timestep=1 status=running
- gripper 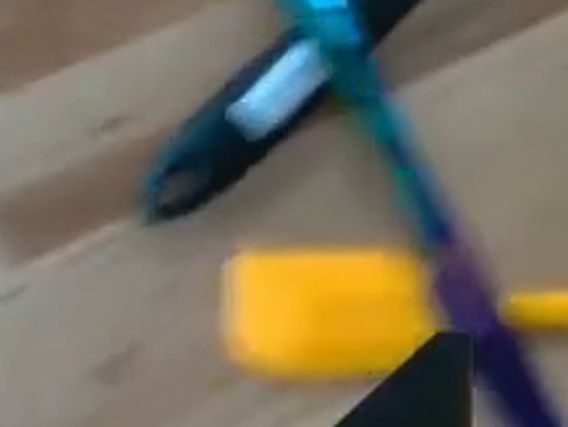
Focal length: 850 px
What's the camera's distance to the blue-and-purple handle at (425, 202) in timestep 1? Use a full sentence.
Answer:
The blue-and-purple handle at (425, 202) in timestep 1 lies at roughly 0.256 m from the camera.
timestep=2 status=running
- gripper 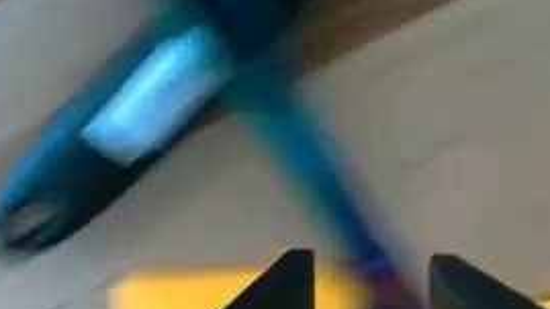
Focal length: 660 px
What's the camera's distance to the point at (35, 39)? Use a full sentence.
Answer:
In camera coordinates, the point at (35, 39) has a depth of 0.144 m.
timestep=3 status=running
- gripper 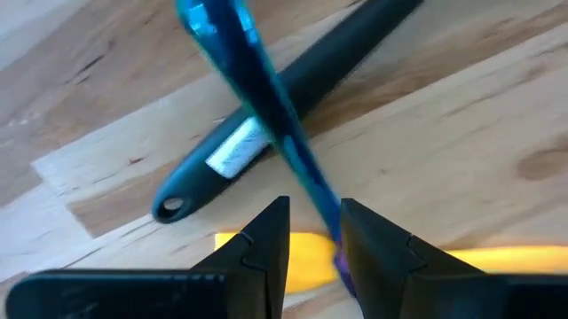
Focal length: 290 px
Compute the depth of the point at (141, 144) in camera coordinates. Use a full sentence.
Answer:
Measured from the camera, the point at (141, 144) is 0.127 m away.
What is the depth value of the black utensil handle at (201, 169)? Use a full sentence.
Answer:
The black utensil handle at (201, 169) is at a depth of 0.119 m.
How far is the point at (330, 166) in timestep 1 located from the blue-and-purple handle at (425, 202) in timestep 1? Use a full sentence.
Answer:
The segment joining the point at (330, 166) in timestep 1 and the blue-and-purple handle at (425, 202) in timestep 1 has a length of 0.031 m.
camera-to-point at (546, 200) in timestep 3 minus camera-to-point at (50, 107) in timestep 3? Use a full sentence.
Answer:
Along the optical axis, the point at (546, 200) in timestep 3 is offset behind the point at (50, 107) in timestep 3 by 0.043 m.
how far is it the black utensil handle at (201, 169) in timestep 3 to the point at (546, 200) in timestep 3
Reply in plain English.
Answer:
Straight-line distance, the black utensil handle at (201, 169) in timestep 3 to the point at (546, 200) in timestep 3: 0.188 m.
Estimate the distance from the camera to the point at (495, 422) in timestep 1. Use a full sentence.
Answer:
Looking through the camera, the point at (495, 422) in timestep 1 is about 0.274 m away.
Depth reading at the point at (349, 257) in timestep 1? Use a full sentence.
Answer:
The point at (349, 257) in timestep 1 is at a depth of 0.262 m.
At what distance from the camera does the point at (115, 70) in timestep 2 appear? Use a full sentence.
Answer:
Along the camera's viewing axis, the point at (115, 70) in timestep 2 is 0.138 m out.
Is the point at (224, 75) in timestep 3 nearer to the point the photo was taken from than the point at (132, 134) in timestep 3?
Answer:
yep
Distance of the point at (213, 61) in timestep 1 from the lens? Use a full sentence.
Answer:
In camera coordinates, the point at (213, 61) in timestep 1 has a depth of 0.258 m.
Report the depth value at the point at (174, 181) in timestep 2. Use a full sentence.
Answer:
The depth of the point at (174, 181) in timestep 2 is 0.159 m.
